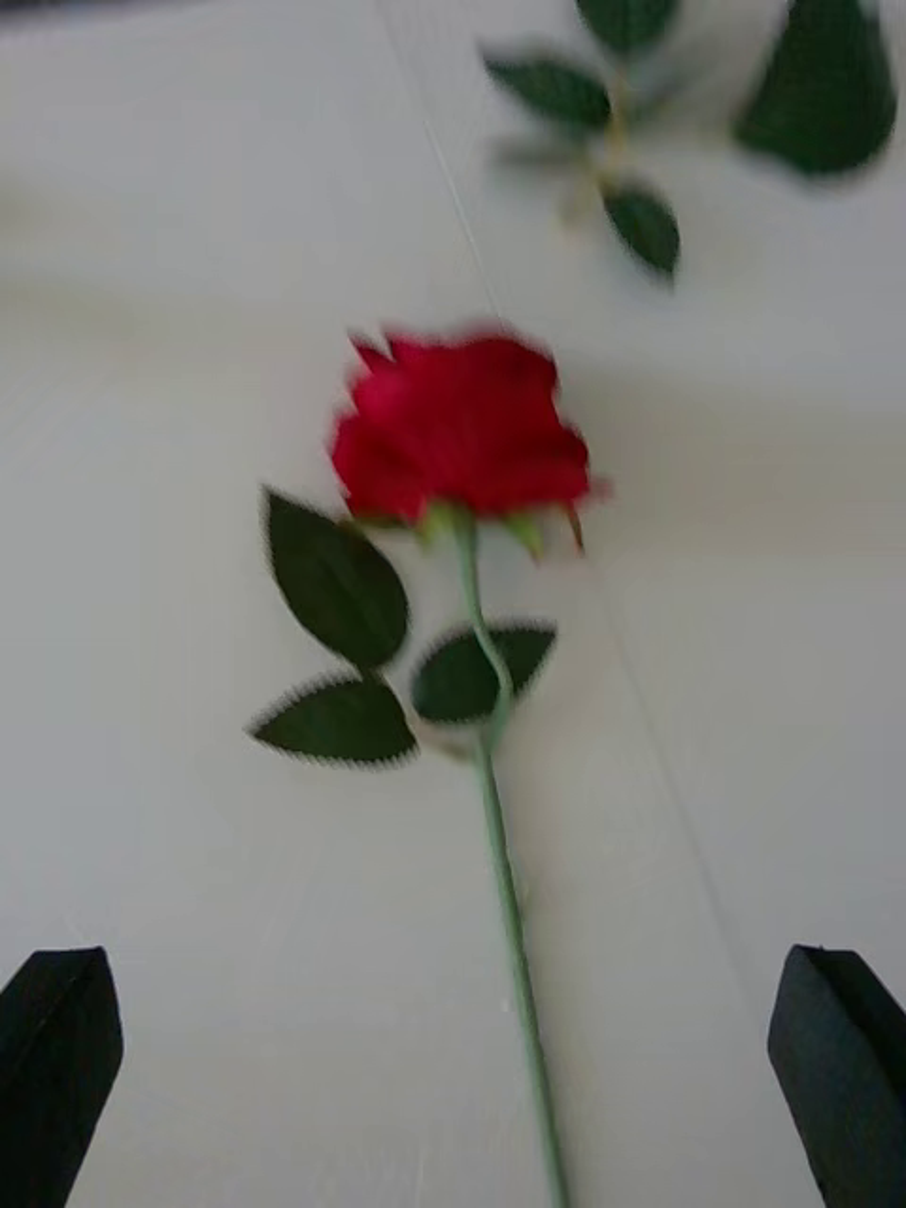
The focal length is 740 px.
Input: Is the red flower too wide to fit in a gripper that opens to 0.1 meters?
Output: No
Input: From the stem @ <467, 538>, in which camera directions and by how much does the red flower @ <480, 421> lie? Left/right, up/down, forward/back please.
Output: Right: 0.003 meters; up: 0.031 meters; back: 0.043 meters
